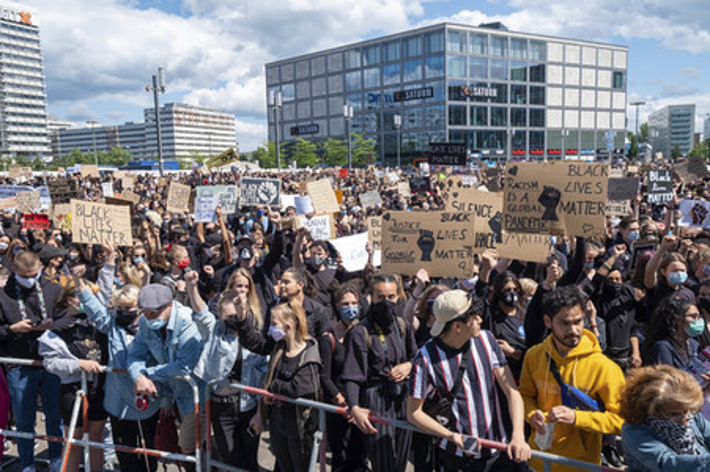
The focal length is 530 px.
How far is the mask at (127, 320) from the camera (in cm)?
338.0
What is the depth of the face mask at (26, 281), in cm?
375.0
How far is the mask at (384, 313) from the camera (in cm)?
287.0
